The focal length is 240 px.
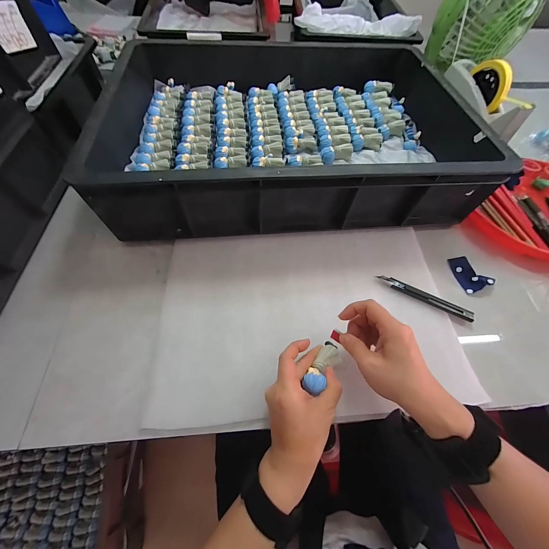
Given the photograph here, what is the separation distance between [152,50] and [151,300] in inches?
19.53

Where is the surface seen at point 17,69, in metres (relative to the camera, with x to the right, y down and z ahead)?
(-0.342, -0.273, 0.316)

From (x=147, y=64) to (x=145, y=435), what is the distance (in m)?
0.646

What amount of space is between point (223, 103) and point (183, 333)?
46.5 centimetres

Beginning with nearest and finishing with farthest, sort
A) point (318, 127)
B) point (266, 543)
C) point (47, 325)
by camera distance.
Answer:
point (266, 543), point (47, 325), point (318, 127)

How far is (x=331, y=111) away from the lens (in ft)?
1.604

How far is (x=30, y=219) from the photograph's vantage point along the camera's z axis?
35.5 centimetres

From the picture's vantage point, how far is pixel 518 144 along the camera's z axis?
0.556 metres

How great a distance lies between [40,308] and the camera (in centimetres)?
32.6

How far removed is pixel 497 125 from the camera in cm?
47.7

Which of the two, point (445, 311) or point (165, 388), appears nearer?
point (165, 388)

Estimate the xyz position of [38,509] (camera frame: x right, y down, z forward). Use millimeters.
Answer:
(-644, 642, 647)

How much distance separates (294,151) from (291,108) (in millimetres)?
129

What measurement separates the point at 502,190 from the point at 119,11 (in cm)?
165.0

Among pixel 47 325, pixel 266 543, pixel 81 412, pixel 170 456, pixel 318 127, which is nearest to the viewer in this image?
pixel 266 543

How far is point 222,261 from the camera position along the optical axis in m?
0.366

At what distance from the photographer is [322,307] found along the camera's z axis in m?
0.339

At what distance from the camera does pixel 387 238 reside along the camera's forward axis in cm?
39.6

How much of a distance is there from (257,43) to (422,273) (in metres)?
0.597

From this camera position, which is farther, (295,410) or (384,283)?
(384,283)

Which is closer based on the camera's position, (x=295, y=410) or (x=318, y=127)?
(x=295, y=410)

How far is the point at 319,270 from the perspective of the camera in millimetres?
369

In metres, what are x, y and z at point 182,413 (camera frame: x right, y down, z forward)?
(-0.106, 0.160, 0.273)
